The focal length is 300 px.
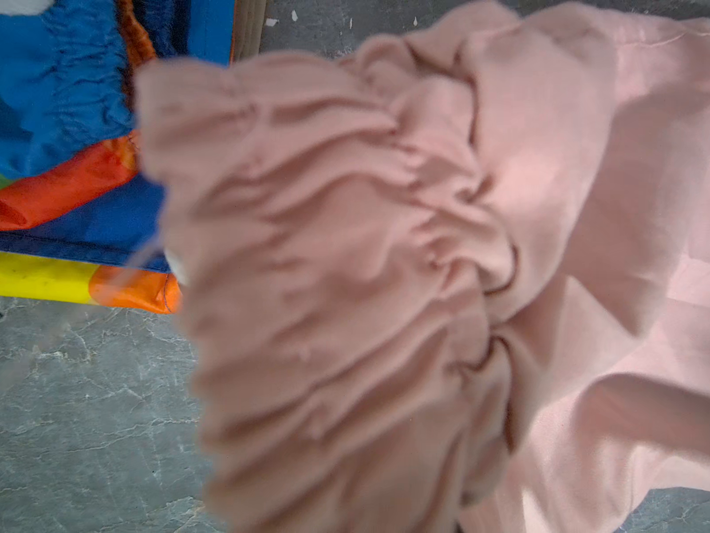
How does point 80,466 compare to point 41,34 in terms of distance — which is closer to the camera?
point 41,34

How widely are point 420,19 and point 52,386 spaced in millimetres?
326

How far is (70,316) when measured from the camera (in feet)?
0.699

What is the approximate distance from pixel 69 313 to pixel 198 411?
0.332ft

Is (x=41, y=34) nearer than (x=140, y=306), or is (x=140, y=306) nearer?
(x=41, y=34)

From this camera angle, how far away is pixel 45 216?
6.00 inches

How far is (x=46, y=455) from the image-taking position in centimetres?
23.1

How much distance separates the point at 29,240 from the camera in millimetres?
166

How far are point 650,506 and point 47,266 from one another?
0.451 m

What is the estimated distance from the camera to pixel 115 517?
0.239m

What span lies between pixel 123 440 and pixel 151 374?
2.01 inches

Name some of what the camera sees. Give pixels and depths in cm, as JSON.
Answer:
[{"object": "rainbow-striped shorts", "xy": [49, 92], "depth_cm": 13.2}]

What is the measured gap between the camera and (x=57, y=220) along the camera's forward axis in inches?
6.56

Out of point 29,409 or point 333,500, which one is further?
point 29,409

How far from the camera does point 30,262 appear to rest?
16.8 cm

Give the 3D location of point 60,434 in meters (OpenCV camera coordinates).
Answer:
(-0.200, 0.107, 0.228)

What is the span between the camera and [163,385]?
221 millimetres

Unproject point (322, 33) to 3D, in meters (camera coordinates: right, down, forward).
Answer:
(-0.019, -0.132, 0.178)
